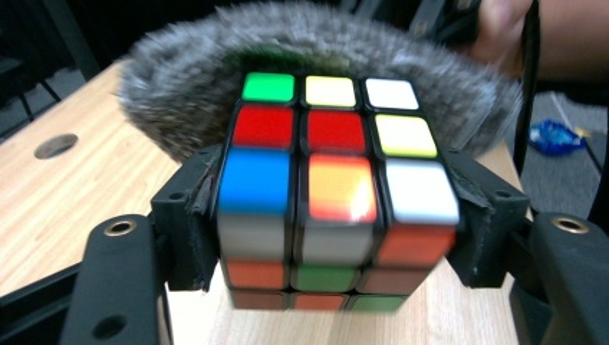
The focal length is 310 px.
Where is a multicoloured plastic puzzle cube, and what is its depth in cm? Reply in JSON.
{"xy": [336, 207], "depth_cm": 6.5}
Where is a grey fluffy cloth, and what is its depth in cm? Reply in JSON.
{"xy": [188, 61], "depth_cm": 10.7}
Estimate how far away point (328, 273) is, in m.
0.077
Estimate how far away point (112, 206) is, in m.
0.299
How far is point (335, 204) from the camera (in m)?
0.066
